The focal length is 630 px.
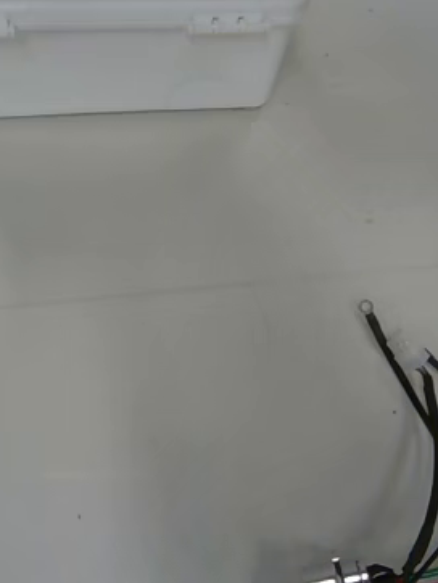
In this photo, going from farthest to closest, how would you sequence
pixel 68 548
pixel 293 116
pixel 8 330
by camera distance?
pixel 293 116 → pixel 8 330 → pixel 68 548

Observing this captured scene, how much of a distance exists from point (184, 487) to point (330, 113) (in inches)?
11.20

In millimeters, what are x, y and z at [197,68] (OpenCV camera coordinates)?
(-14, -144, 394)

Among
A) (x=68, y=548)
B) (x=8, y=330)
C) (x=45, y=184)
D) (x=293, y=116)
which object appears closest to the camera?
(x=68, y=548)

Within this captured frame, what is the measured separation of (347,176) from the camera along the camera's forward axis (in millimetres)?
436

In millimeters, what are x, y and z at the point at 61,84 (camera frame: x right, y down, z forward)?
(-99, -131, 388)

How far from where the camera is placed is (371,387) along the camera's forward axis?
36.7 cm

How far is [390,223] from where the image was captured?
1.387 ft

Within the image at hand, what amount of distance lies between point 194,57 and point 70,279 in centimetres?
15.7

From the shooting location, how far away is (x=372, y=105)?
472 mm

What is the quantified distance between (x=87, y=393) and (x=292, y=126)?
0.781ft

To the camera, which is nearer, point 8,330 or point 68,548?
point 68,548

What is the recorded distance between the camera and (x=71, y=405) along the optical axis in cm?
34.0

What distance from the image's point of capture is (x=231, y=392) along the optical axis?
355mm

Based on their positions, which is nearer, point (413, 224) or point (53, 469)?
point (53, 469)

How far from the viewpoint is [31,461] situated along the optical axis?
0.325m

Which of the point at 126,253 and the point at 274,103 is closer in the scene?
the point at 126,253

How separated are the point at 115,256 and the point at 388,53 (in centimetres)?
29.4

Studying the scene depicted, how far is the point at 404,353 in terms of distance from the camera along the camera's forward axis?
0.380 meters

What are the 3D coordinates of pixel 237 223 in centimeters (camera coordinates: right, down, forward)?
(1.2, -4.5, 40.6)

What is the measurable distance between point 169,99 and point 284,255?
132 mm

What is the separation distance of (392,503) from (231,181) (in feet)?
0.710

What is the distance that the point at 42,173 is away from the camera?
1.318 feet
